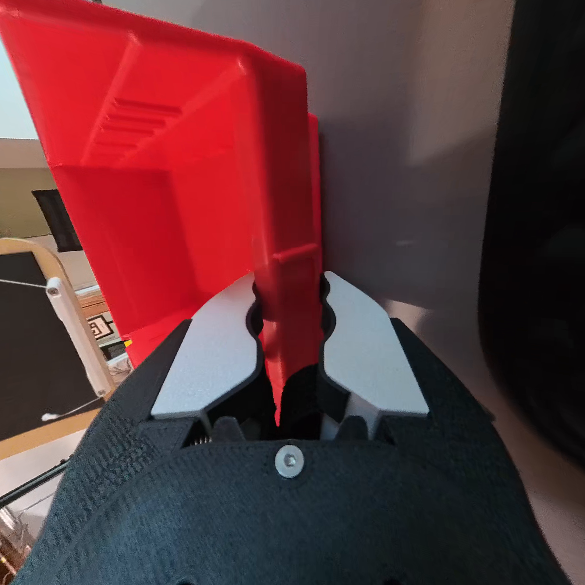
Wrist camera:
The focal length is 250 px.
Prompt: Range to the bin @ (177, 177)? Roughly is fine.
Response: 27 centimetres

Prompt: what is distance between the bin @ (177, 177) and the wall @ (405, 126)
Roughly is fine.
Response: 25 centimetres

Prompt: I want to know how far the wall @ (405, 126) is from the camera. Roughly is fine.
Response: 9 centimetres

